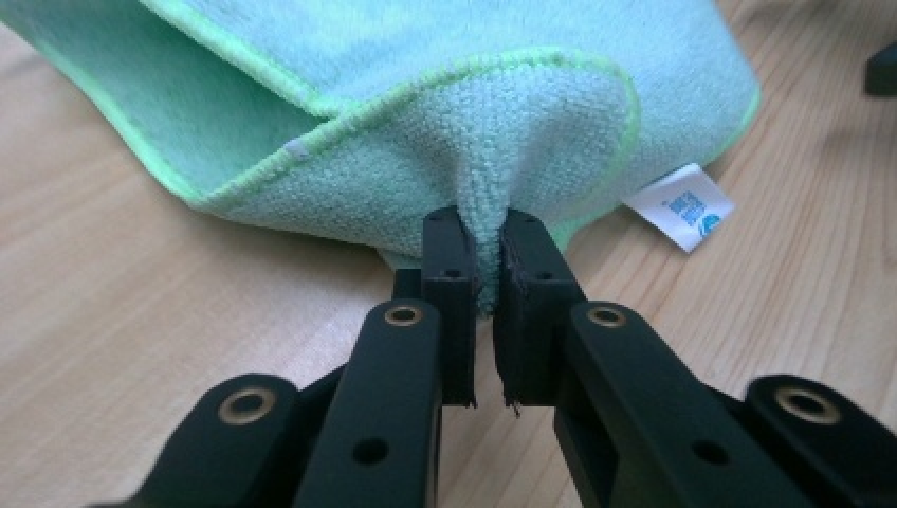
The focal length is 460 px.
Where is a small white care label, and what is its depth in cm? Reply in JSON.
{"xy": [680, 204], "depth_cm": 15.0}
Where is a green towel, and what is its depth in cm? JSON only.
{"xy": [324, 117], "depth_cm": 10.0}
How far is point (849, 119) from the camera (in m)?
0.19
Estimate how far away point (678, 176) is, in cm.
14.4
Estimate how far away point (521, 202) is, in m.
0.10
